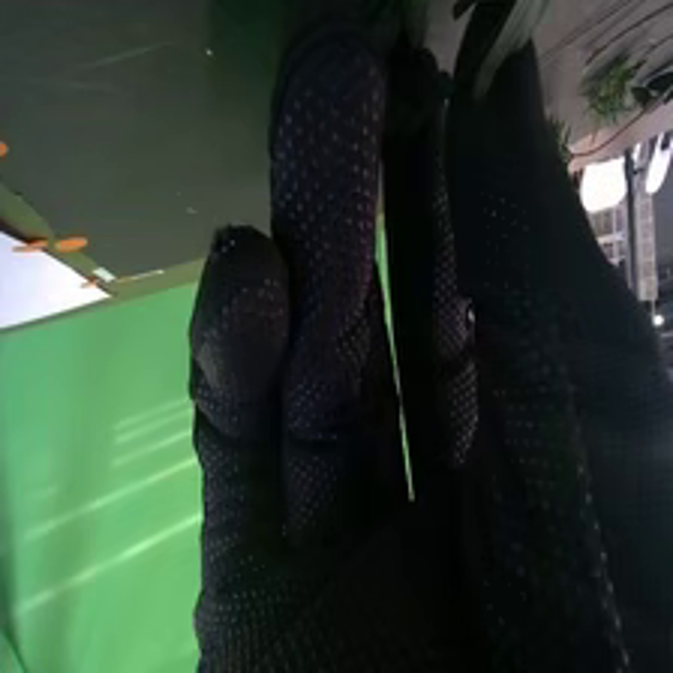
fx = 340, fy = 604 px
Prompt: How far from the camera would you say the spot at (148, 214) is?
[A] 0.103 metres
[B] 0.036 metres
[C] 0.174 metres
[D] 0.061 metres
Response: C

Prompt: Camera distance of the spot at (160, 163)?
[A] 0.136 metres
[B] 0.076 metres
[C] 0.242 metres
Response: A

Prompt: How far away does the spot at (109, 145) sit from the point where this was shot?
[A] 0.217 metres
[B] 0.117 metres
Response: B

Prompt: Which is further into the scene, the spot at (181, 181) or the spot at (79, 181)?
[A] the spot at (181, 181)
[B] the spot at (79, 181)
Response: A

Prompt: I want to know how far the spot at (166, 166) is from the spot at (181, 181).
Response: 0.014 metres

